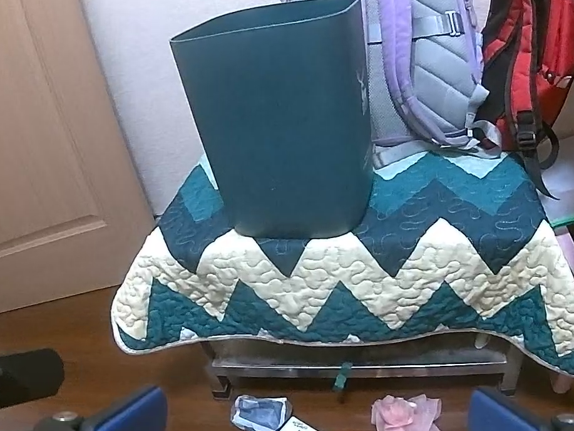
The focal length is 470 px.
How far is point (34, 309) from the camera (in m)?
1.261
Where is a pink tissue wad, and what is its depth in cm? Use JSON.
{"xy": [404, 424], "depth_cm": 73.8}
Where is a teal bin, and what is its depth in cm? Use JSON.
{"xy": [275, 79], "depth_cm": 47.5}
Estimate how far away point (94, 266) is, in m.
1.217
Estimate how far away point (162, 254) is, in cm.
67.2
